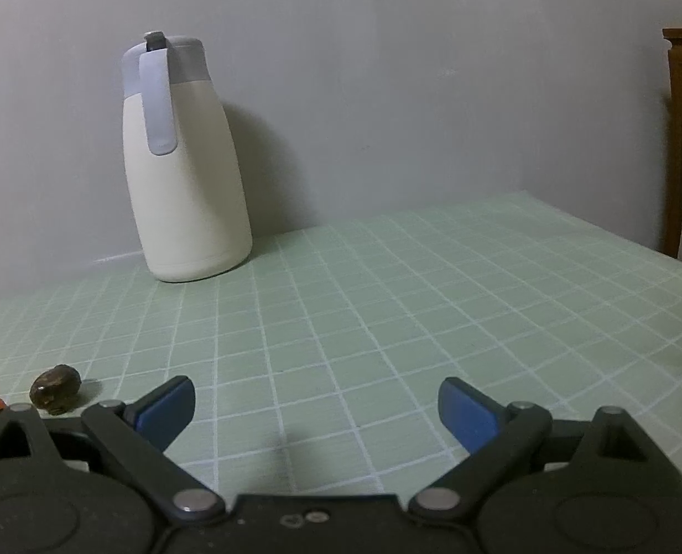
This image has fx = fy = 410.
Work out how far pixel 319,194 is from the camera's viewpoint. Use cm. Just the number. 56.7
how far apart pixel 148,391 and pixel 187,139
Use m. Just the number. 0.251
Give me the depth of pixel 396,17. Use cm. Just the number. 50.4
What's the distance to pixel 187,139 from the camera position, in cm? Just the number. 37.6
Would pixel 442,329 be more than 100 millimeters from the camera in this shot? Yes.
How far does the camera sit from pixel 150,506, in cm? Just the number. 5.4
